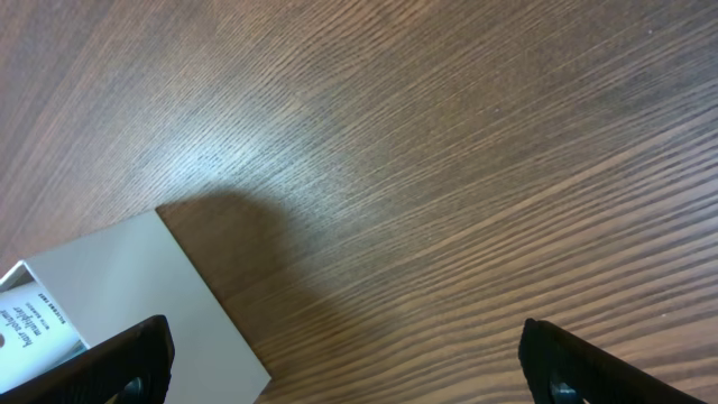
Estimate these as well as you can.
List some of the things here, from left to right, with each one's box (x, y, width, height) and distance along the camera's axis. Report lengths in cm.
white bottle: [0, 282, 79, 112], 22.2 cm
white box: [0, 211, 270, 193], 25.2 cm

